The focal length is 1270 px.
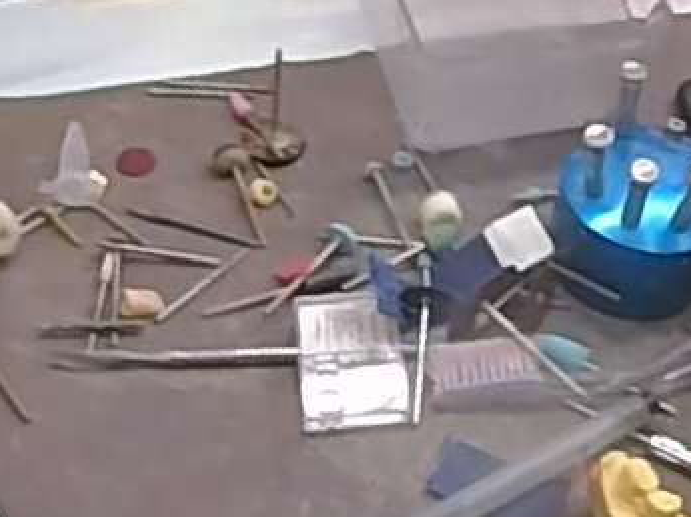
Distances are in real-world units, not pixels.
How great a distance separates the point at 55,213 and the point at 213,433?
0.106m

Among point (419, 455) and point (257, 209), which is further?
point (257, 209)

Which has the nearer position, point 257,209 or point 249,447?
point 249,447

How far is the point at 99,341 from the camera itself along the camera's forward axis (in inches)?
16.51

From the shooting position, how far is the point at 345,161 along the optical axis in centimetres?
47.3

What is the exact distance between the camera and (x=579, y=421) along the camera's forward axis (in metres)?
0.400

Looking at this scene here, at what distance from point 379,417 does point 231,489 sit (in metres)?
0.051

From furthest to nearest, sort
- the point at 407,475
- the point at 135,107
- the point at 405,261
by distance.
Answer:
the point at 135,107 > the point at 405,261 > the point at 407,475

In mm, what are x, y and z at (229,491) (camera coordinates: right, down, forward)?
(-35, 70, 385)

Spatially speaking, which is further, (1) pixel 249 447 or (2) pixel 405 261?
(2) pixel 405 261

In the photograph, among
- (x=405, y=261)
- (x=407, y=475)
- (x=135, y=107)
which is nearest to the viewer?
(x=407, y=475)

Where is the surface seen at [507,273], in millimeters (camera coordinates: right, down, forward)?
(53, 5, 413)

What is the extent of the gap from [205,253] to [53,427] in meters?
0.083

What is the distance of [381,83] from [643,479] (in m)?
0.204

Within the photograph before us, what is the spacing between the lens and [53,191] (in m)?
0.451

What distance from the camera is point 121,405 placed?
0.405m

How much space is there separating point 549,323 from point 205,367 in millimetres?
117

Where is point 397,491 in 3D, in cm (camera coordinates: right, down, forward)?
(1.6, 7.1, 38.7)

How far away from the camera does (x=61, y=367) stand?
1.348 feet

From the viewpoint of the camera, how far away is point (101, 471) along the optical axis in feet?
1.275

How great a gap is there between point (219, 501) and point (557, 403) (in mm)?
111

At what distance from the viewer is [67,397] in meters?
0.405

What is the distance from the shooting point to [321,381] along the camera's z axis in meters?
0.406
